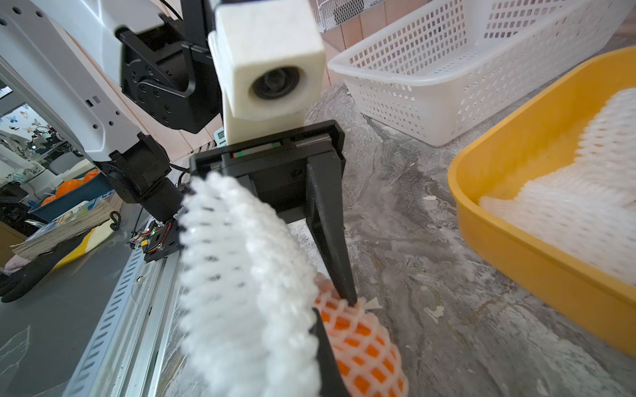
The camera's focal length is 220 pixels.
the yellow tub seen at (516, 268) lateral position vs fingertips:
Right: 14.4 centimetres.
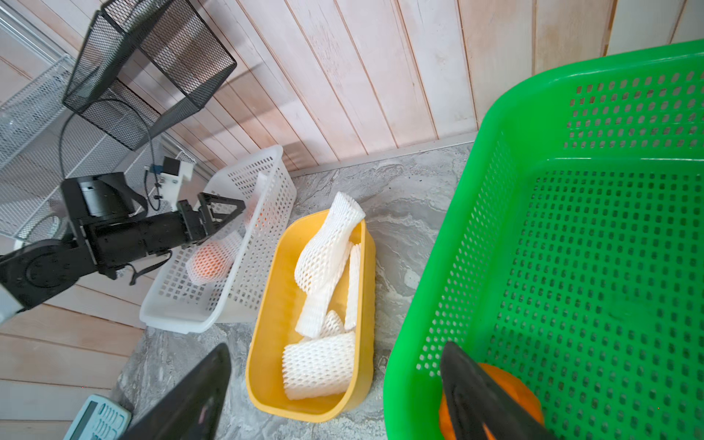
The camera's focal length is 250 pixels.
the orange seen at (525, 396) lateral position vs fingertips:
Right: 13.4 centimetres.
